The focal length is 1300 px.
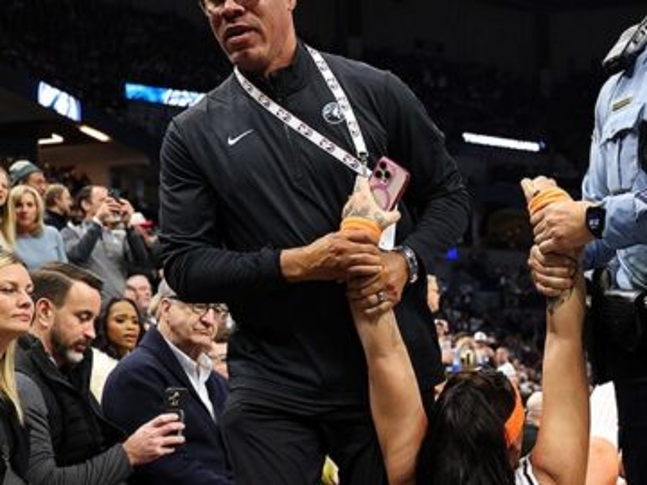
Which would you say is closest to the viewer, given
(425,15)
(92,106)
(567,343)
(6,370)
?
(567,343)

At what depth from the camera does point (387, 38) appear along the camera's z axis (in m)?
30.7

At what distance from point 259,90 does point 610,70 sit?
0.83 meters

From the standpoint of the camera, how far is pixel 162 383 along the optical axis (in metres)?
4.67

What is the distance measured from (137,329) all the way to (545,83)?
89.3 ft

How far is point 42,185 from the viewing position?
9.93 meters

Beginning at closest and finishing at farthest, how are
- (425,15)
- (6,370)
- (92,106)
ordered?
(6,370)
(92,106)
(425,15)

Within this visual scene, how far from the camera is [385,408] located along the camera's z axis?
2.79 meters

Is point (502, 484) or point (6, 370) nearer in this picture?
point (502, 484)

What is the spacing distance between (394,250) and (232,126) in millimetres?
502

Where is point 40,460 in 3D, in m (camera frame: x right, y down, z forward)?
(-0.88, 0.68, 4.15)

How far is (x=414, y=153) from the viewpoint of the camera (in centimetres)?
312

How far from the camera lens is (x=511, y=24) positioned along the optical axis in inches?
1286

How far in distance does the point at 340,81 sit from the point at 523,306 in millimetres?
26277

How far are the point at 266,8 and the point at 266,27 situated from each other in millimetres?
44

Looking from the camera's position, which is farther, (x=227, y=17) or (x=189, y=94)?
(x=189, y=94)

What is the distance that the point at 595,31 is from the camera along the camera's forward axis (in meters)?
32.1

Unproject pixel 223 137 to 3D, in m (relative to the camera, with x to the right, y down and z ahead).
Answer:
(-0.22, -0.24, 3.04)

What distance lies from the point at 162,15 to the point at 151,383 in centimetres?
2366

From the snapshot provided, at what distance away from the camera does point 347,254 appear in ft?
8.90

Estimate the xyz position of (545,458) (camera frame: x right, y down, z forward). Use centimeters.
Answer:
(50, 49, 287)

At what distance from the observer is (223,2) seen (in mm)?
3020
